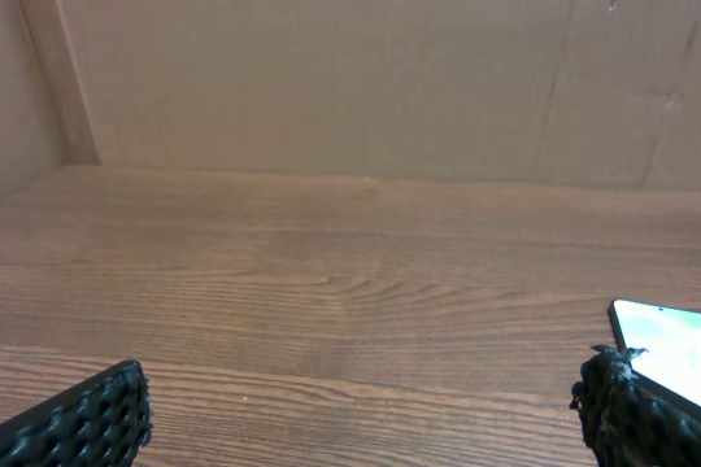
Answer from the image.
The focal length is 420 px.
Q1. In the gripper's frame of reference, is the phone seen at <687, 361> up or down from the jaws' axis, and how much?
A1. down 14.4 centimeters

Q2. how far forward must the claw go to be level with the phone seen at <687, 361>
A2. 16.1 centimeters

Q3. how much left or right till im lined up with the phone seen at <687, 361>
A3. right 24.3 centimeters

